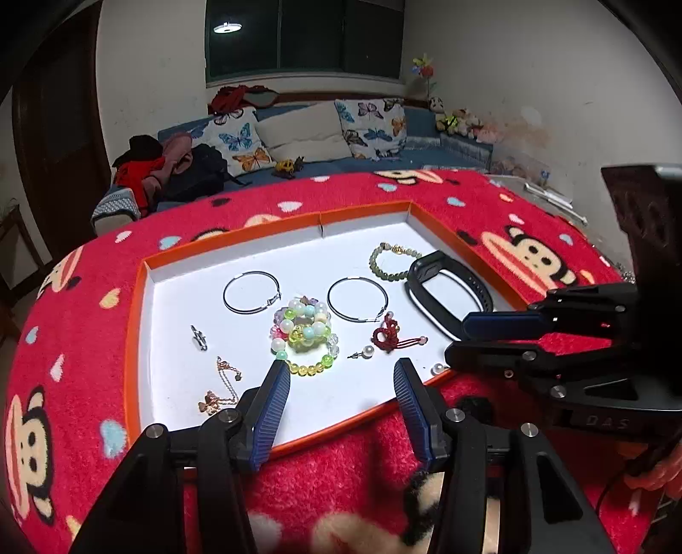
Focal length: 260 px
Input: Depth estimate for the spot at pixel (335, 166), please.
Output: Roughly 1423 millimeters.
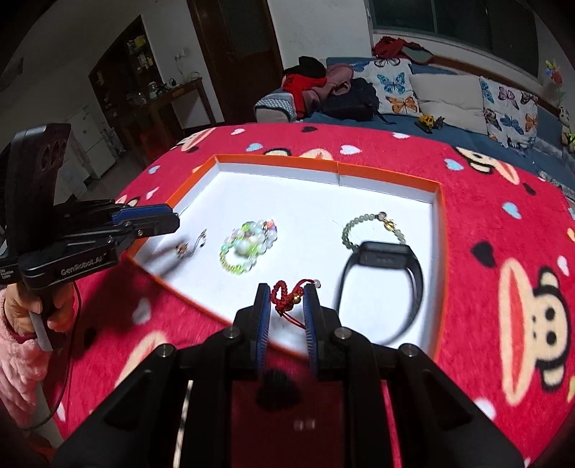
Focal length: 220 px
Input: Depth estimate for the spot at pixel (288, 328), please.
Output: Roughly 154 millimeters.
